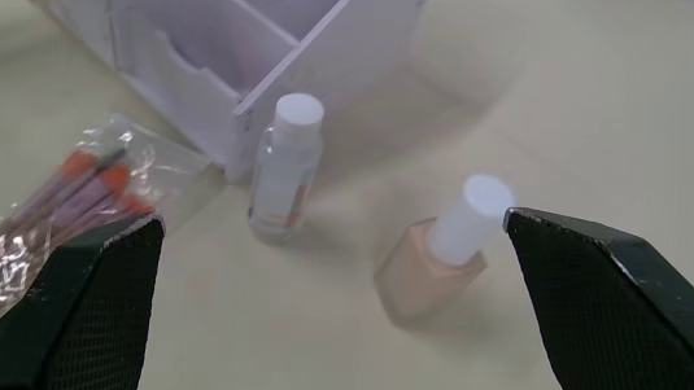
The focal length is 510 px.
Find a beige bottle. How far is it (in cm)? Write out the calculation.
Position in the image: (445, 250)
Endpoints: (423, 221), (472, 280)
Size in pixels = sqrt((472 - 423)^2 + (280 - 221)^2) = 77 px
Physical size ≈ 3.7 cm
Distance = focal length * physical size / size in pixels = 510 * 3.7 / 77 = 24.5 cm
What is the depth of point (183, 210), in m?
0.314
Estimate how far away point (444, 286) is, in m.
0.254
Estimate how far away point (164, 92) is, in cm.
33.3
